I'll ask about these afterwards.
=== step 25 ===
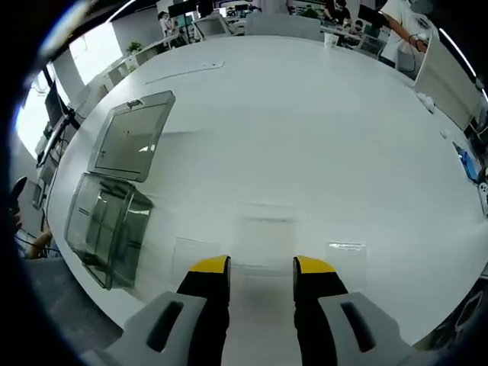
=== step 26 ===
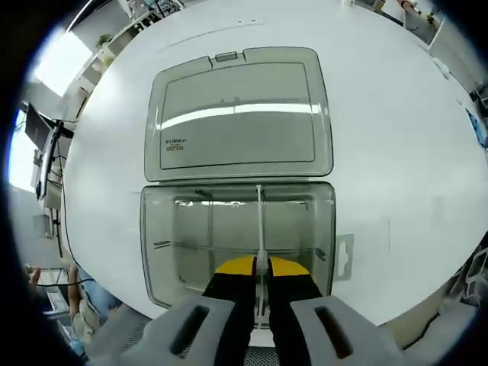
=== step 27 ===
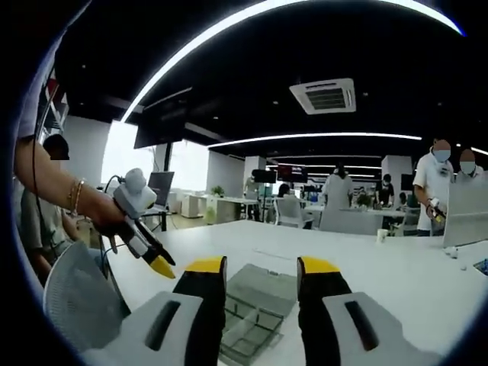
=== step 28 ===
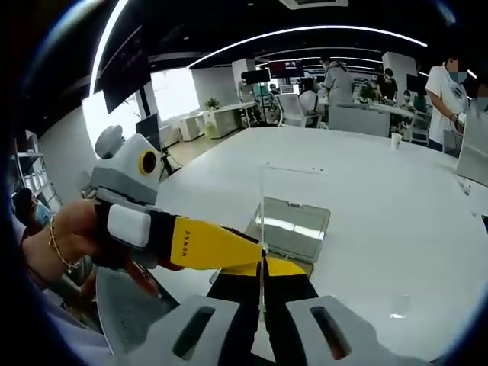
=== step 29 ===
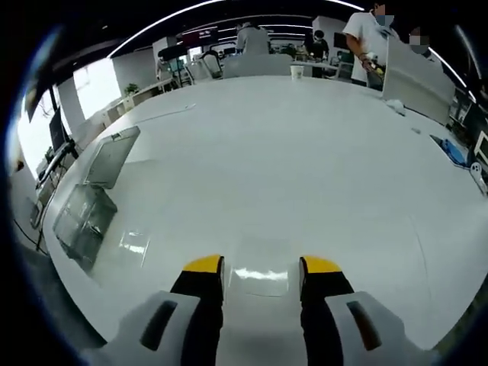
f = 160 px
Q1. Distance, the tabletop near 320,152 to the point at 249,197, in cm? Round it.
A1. roughly 13 centimeters

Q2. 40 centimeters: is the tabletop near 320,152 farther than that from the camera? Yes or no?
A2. no

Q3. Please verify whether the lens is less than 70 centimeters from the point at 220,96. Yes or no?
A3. yes

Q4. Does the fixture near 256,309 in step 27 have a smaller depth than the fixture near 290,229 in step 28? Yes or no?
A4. yes

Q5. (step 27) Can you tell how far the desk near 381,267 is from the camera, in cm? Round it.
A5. roughly 43 centimeters

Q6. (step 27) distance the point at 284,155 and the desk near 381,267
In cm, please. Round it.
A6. roughly 544 centimeters

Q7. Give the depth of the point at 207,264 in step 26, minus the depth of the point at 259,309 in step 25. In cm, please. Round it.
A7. 3 centimeters

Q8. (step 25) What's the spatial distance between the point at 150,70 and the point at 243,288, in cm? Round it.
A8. roughly 83 centimeters

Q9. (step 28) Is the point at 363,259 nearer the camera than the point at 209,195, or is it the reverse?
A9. the point at 363,259

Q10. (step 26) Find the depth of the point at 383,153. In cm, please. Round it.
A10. roughly 15 centimeters

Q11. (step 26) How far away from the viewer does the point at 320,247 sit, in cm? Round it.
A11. roughly 14 centimeters

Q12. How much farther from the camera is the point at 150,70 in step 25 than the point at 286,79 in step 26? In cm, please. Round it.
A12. 34 centimeters

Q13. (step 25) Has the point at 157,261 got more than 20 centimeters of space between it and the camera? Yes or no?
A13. no

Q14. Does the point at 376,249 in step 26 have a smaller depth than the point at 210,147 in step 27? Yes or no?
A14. yes

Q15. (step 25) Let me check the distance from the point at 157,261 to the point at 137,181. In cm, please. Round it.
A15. roughly 9 centimeters

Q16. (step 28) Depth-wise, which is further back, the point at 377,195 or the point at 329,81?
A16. the point at 329,81

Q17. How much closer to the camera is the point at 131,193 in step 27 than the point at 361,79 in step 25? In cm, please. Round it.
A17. 11 centimeters

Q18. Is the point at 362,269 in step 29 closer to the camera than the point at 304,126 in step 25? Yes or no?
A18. yes

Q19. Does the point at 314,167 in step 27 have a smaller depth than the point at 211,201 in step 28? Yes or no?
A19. no

